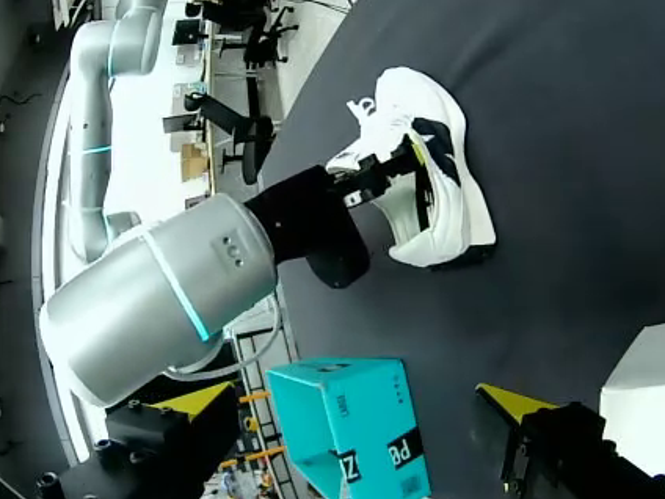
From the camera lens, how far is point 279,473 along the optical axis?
9.807ft

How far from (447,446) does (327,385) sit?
225 mm

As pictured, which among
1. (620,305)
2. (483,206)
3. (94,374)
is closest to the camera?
(94,374)

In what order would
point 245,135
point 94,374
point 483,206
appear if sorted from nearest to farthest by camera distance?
point 94,374, point 483,206, point 245,135

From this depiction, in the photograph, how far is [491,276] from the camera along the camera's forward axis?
1.191 ft

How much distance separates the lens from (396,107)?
0.398 m

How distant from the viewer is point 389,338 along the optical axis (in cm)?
57.0

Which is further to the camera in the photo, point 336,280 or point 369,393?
point 369,393

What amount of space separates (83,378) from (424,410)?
19.60 inches

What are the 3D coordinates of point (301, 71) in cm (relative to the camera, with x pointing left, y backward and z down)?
(30.1, -272.0, -163.1)

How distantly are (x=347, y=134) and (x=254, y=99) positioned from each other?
154.84 inches

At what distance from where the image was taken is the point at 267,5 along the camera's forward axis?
3419mm

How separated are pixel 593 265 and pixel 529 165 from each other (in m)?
0.126

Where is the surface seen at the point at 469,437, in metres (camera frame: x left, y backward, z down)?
(-0.199, -0.400, 0.275)

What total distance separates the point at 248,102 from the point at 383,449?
4344 mm

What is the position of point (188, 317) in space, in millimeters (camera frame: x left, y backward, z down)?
(102, -215, 47)

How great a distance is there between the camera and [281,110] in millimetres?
3298

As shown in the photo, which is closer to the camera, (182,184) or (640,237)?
(640,237)

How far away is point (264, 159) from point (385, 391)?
2.292 meters

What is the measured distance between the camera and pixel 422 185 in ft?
1.294

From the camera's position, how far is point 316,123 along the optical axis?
75.0cm

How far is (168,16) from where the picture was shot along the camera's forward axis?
3692 millimetres
